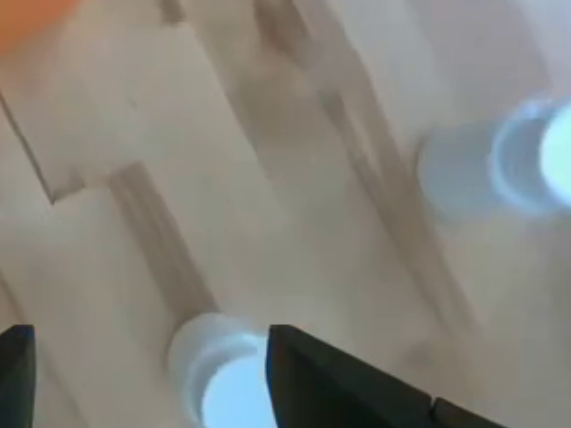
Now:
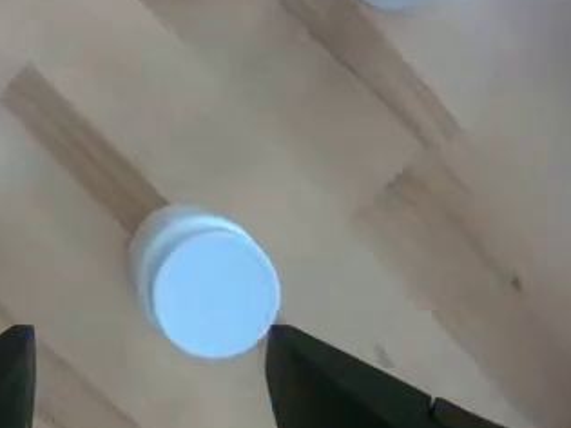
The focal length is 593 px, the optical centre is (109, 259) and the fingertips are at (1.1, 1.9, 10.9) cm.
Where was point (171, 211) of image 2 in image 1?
[223, 320]
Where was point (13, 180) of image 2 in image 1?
[93, 250]
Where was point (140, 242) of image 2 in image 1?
[188, 336]
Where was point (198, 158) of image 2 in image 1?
[256, 281]
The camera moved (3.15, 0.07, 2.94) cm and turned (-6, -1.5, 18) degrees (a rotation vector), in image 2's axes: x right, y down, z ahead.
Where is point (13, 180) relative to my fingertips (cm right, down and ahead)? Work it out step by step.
Match in image 1: (93, 250)
Lens distortion: small
With the camera's turn undone = (93, 250) rotated by (6, 1.5, -18) degrees = (96, 192)
Parallax in x = 96 − 13 = 83 px
Pixels from centre = 96 − 109 = -13 px
Depth = (focal length × move right − pixels from centre × move ahead) / parallax = (593 × 3.15 − (-13) × 2.94) / 83 = (1867.95 − (-38.22)) / 83 = 1906.17 / 83 = 23.0 cm
Right of the camera = (x − centre x) × depth / focal length = (13 − 109) × 23.0 / 593 = -3.7 cm
Down from the camera = (y − centre y) × depth / focal length = (180 − 259) × 23.0 / 593 = -3.1 cm
Offset = (right, down, depth) − fingertips = (-3.7, -3.1, 23.0) − (1.1, 1.9, 10.9) = (-4.8, -5.0, 12.1) cm
Between the fingers? no
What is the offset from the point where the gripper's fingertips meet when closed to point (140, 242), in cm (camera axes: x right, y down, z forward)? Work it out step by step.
Match in image 1: (188, 336)
Lens distortion: small
With the camera's turn undone = (188, 336) rotated by (6, 1.5, -18) degrees = (213, 244)
Parallax in x = 213 − 140 = 73 px
Pixels from centre = 213 − 109 = 104 px
Depth = (focal length × move right − pixels from centre × move ahead) / parallax = (593 × 3.15 − 104 × 2.94) / 73 = (1867.95 − 305.76) / 73 = 1562.19 / 73 = 21.4 cm
Right of the camera = (x − centre x) × depth / focal length = (140 − 109) × 21.4 / 593 = 1.1 cm
Down from the camera = (y − centre y) × depth / focal length = (242 − 259) × 21.4 / 593 = -0.6 cm
Offset = (right, down, depth) − fingertips = (1.1, -0.6, 21.4) − (1.1, 1.9, 10.9) = (0.0, -2.5, 10.5) cm
Between the fingers? no
